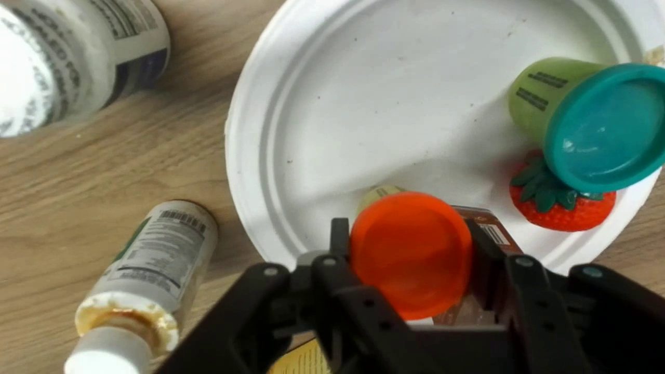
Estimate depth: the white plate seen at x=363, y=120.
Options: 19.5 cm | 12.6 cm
19.5 cm
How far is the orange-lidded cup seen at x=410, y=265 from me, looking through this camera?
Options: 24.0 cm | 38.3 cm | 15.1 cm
15.1 cm
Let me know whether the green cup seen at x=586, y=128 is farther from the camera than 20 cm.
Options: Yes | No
No
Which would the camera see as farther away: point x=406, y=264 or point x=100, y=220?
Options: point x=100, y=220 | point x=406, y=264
point x=100, y=220
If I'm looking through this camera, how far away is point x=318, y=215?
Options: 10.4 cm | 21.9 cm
21.9 cm
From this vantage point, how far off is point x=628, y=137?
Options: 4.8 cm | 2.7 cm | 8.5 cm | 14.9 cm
14.9 cm
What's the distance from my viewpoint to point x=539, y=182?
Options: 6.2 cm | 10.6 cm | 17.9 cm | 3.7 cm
17.9 cm
